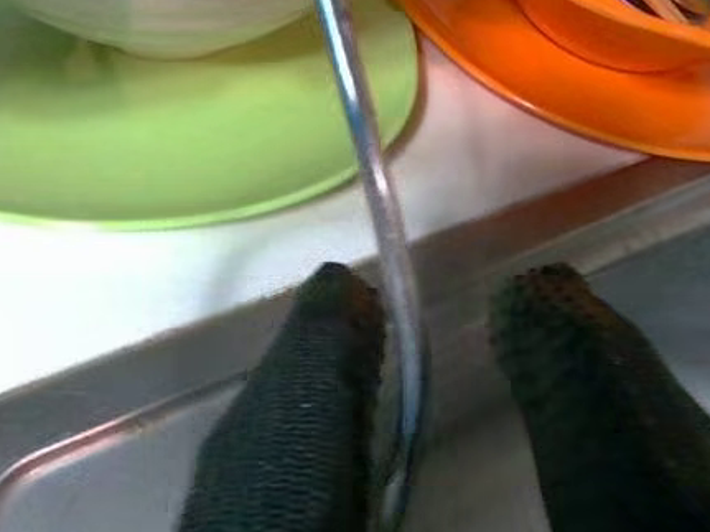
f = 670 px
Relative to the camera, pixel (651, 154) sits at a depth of 0.254 m.
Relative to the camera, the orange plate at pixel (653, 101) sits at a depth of 0.262 m.
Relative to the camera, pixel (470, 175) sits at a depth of 0.239 m.
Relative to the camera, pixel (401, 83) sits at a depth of 0.236 m.
